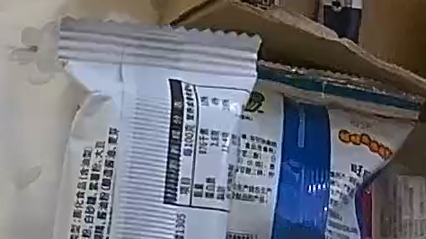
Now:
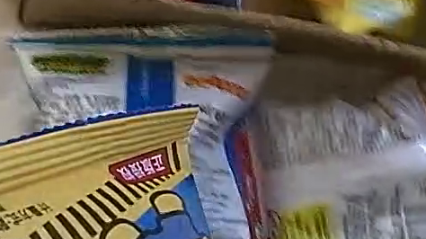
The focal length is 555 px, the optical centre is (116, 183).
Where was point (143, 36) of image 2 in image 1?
[299, 76]
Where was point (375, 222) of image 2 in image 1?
out of view
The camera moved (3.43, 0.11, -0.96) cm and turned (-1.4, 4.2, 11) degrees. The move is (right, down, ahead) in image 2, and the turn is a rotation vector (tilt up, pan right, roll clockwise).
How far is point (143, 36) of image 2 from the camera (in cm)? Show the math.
In image 1: (299, 76)
Lens distortion: too large to triangulate
Depth by eye ≈ 21.0 cm
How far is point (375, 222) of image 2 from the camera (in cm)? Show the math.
In image 1: out of view, so can't triangulate
Depth by eye ≈ 21.3 cm
